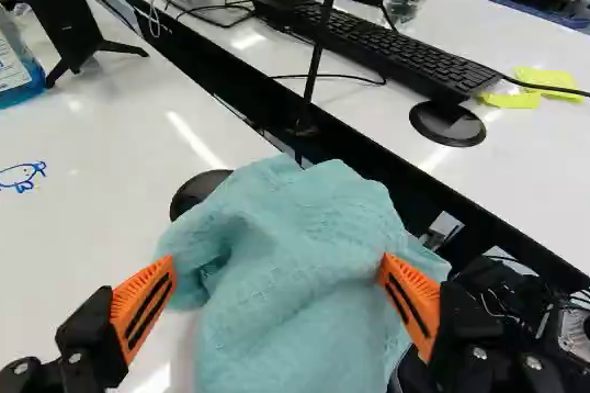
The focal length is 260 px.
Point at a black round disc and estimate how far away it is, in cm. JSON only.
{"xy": [447, 124], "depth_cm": 31.9}
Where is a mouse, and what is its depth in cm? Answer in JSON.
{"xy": [199, 187], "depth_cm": 26.7}
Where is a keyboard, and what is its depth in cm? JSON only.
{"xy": [447, 78], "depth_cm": 32.7}
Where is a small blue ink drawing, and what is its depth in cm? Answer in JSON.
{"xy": [19, 176], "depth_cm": 27.8}
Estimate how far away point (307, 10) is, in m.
0.468
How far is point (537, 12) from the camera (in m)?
2.405
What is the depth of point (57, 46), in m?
0.304
